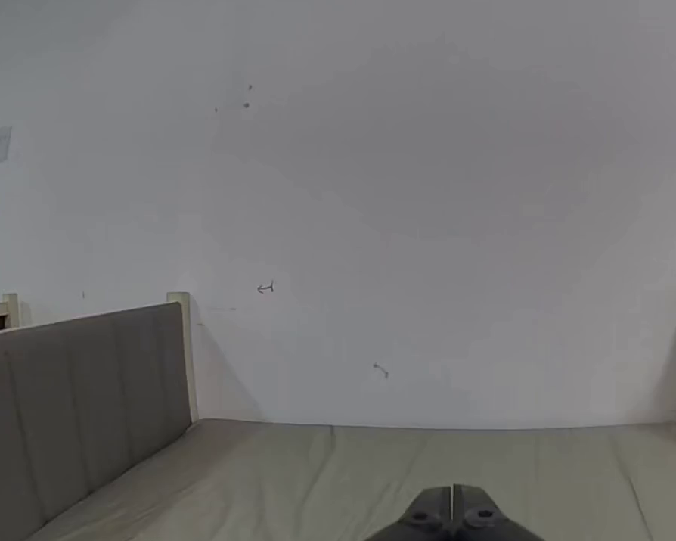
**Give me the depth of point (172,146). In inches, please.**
Estimated at 51.6 in.

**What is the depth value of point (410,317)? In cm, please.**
Roughly 114.7 cm.

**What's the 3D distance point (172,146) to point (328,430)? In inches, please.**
Just about 38.9 in.

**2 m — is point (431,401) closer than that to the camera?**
yes

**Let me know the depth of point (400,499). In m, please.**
Roughly 0.746 m from the viewpoint.

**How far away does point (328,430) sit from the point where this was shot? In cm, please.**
That's 114.6 cm.

